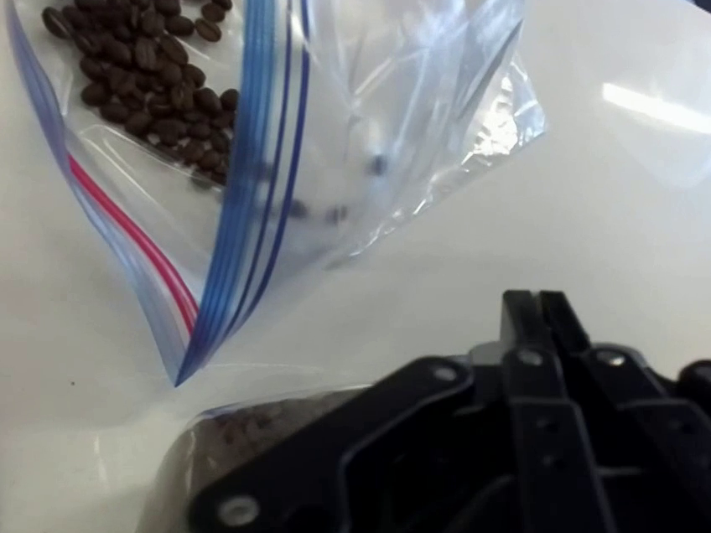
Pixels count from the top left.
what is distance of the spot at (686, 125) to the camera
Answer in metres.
Approx. 0.453 m
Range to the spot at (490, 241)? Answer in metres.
Approx. 0.342 m
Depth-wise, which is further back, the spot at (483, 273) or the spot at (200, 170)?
The spot at (483, 273)
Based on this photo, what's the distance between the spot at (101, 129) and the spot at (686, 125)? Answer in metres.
Approx. 0.414 m
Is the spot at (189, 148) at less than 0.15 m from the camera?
No
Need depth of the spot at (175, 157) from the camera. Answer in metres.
Approx. 0.251 m
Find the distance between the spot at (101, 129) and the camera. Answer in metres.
Approx. 0.239 m
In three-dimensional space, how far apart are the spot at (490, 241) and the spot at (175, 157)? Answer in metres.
Approx. 0.175 m
